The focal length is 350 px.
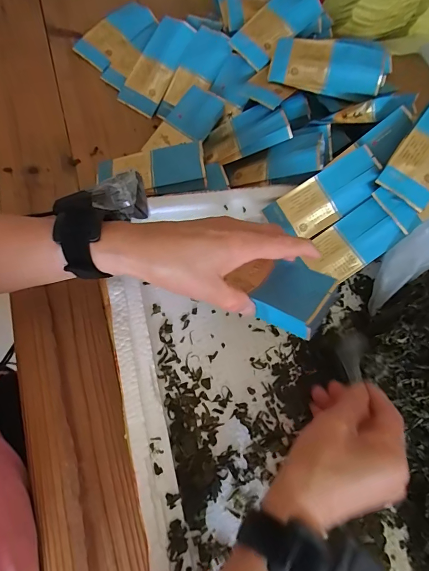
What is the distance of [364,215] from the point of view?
374 millimetres

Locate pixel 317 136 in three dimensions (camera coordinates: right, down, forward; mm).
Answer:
(116, -169, 398)

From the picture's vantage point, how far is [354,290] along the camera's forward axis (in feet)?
1.324

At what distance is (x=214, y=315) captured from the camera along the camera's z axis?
358 millimetres

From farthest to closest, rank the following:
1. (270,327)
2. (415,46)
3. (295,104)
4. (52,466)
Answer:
(415,46) > (295,104) > (270,327) > (52,466)

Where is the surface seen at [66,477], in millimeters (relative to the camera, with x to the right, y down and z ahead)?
(-126, 165, 301)

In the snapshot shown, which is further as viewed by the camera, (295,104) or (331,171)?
(295,104)

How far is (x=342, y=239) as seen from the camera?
0.377 m

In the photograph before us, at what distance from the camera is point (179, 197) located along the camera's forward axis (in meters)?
0.376

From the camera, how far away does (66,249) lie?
0.833 feet

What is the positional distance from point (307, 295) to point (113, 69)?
425mm

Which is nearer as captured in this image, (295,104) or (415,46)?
(295,104)

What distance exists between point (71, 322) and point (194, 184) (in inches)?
7.85

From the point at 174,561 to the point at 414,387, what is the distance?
24.2 cm

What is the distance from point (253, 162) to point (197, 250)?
215mm

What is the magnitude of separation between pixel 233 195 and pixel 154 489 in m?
0.290

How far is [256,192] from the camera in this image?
15.42 inches

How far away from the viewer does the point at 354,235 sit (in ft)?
1.228

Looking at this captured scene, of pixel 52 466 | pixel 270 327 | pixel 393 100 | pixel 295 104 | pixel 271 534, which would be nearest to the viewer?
pixel 271 534

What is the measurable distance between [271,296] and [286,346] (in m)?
0.079

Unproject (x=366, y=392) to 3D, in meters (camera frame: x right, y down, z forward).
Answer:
(0.123, 0.087, 0.286)

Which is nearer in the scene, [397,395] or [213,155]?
[397,395]

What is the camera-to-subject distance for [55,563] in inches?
11.01
